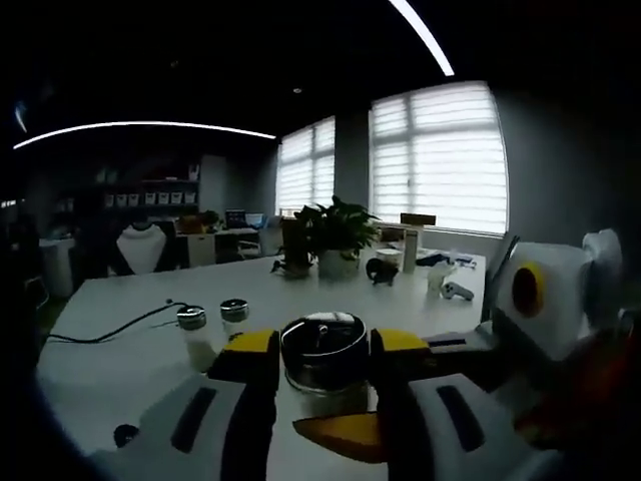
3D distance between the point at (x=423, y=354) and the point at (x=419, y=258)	54.2 in.
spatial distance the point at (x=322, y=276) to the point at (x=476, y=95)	97.9 in.
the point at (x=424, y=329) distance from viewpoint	18.8 in.
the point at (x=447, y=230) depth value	77.9 in.
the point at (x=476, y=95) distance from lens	58.4 in.
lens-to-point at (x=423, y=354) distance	2.8 in.
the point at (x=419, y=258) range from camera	51.9 in.
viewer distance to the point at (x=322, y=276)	37.8 in.
